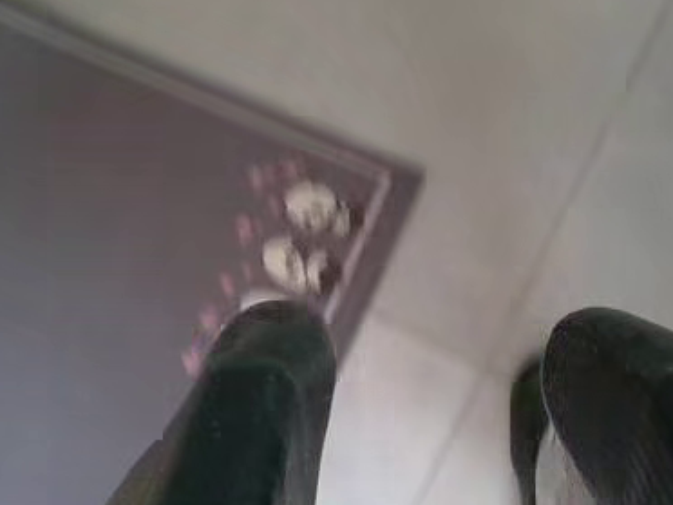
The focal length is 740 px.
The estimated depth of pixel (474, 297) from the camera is 23.2 inches.
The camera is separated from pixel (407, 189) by 23.5 inches.
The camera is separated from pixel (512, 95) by 23.5 inches.
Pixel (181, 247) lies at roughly 23.9 inches from the camera.
